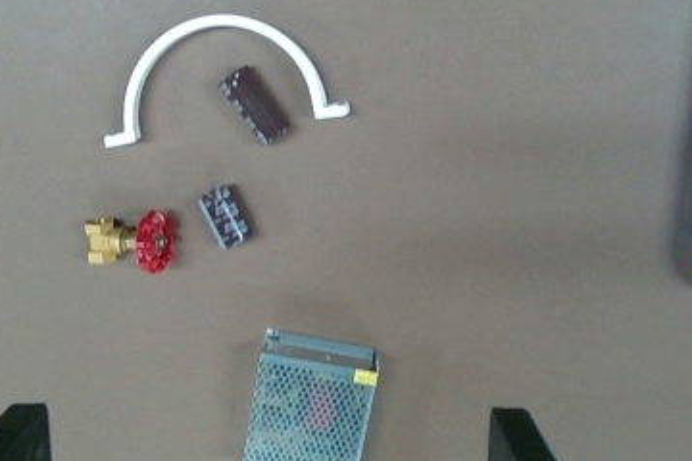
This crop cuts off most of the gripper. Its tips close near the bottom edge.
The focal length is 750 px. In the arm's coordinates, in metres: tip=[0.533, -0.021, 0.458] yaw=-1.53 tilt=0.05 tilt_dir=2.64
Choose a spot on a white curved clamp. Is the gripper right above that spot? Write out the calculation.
White curved clamp: pixel (323, 110)
Going straight down, the gripper lands at: (318, 169)
Gap right in the image ≈ 0.006 m
Gap up in the image ≈ 0.051 m
Image right, in the arm's axes = (cos(yaw), sin(yaw)) = (cos(-1.53), sin(-1.53)) = (0.041, -0.999)
Image up, in the arm's axes = (-sin(yaw), cos(yaw)) = (0.999, 0.041)
Move = gap right × image right + gap up × image up = 0.006 × (0.041, -0.999) + 0.051 × (0.999, 0.041) = (0.051, -0.004) m
New position = tip + move = (0.533, -0.021) + (0.051, -0.004) = (0.584, -0.025) m
Length of the move = √(0.051² + (-0.004)²) = 0.051 m
Lined up (within 0.02 m)? 0.051 ≥ 0.02, so no
